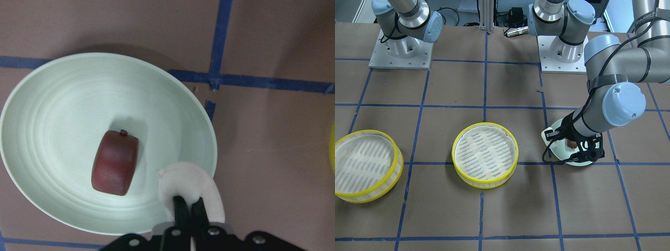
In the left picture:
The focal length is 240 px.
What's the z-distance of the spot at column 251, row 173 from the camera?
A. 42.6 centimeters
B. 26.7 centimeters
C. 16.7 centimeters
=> B
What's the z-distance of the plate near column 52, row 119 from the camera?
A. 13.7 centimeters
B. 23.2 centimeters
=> B
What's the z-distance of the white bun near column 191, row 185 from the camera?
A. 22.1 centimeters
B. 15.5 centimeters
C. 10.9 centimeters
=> B
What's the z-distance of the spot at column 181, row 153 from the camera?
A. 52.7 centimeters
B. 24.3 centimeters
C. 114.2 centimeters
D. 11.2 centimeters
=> B
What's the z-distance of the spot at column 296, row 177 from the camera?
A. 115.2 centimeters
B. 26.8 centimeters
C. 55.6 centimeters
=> B
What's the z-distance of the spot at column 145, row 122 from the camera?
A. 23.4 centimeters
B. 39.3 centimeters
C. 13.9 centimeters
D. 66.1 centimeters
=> A
